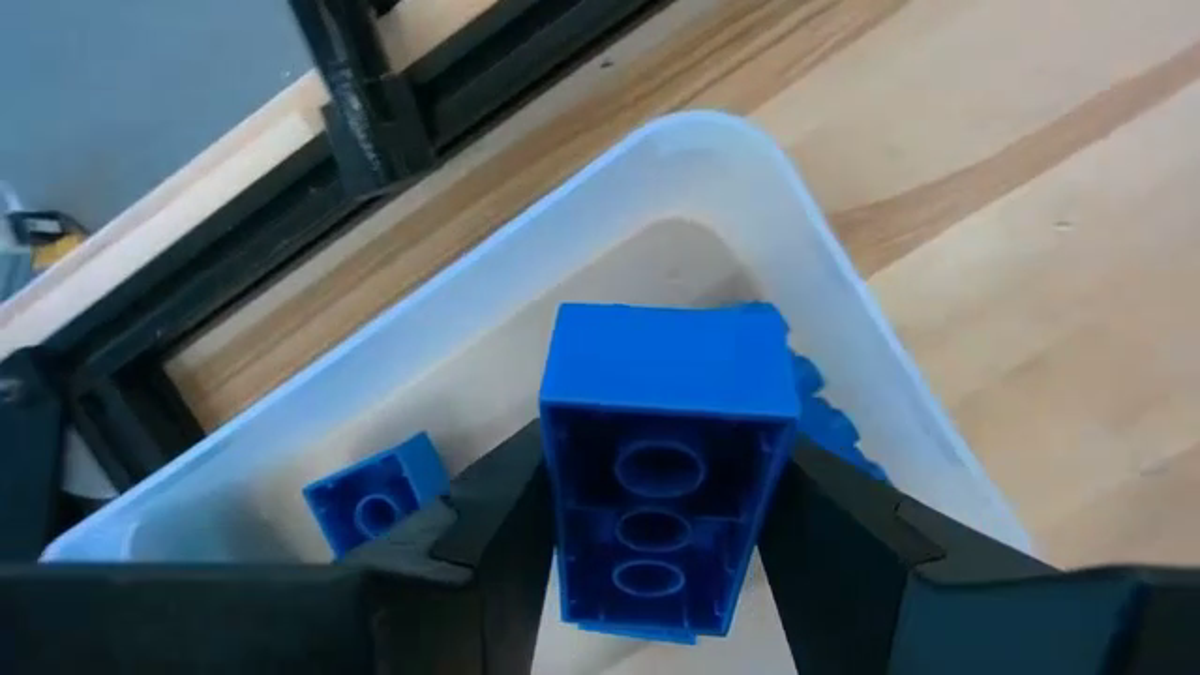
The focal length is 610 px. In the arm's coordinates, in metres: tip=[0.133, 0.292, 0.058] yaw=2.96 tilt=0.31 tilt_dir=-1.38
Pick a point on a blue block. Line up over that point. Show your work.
Blue block: at (660, 467)
Going straight down, the gripper lands at: (660, 448)
Gap right in the image ≈ 0.000 m
Gap up in the image ≈ 0.003 m
Image right, in the arm's axes = (cos(yaw), sin(yaw)) = (cos(2.96), sin(2.96)) = (-0.984, 0.181)
Image up, in the arm's axes = (-sin(yaw), cos(yaw)) = (-0.181, -0.984)
Move = gap right * image right + gap up * image up = 0.000 * (-0.984, 0.181) + 0.003 * (-0.181, -0.984) = (-0.001, -0.003) m
Target = tip + move = (0.133, 0.292) + (-0.001, -0.003) = (0.132, 0.289) m
Distance to move = sqrt((-0.001)^2 + (-0.003)^2) = 0.003 m
Lined up to begin with (within 0.02 m)? 0.003 < 0.02, so yes
